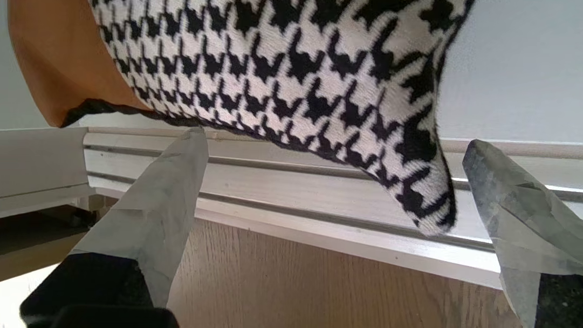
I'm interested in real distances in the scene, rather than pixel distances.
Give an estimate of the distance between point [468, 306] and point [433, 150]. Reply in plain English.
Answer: About 25.6 cm, straight-line.
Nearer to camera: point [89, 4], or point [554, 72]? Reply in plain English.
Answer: Point [554, 72], I think.
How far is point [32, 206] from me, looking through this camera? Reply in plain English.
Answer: Roughly 49.1 cm from the viewpoint.
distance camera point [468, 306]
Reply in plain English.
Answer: Approximately 30.1 cm.
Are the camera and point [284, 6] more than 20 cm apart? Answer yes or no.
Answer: No.
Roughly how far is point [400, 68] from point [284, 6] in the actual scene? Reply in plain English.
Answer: I'd say 5.3 cm.
